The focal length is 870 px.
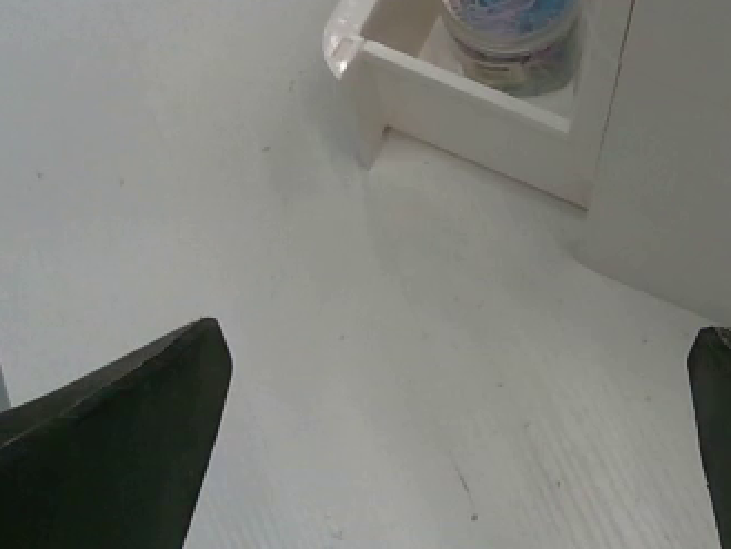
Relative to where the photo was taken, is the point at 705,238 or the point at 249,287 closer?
the point at 705,238

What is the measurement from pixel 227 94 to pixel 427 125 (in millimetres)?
104

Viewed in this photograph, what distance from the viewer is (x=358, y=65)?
328 mm

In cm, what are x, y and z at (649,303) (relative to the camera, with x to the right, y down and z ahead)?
(11.8, 1.2, 35.1)

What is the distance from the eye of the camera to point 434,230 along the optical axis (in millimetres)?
376

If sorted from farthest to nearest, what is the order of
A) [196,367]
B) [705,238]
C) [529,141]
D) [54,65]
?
[54,65], [529,141], [705,238], [196,367]

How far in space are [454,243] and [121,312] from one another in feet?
0.470

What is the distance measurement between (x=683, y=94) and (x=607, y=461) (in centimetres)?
16.6

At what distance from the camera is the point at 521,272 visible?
36.4 cm

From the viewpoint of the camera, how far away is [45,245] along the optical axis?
400 mm

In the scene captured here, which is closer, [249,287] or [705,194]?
[705,194]

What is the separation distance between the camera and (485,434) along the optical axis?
1.128 ft

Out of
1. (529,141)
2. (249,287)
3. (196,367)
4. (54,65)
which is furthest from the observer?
(54,65)

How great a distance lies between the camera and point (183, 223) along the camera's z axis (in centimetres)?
39.4

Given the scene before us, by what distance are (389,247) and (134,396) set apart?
0.860 ft

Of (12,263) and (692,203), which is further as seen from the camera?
(12,263)

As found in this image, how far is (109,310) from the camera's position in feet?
1.264

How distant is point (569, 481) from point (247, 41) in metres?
0.250

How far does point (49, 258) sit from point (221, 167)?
0.082 m

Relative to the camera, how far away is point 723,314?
1.082 feet

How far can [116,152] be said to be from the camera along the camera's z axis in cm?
41.1

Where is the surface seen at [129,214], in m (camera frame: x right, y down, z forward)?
(-0.102, -0.027, 0.399)

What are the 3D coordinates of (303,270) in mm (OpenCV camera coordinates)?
(-25, -2, 378)
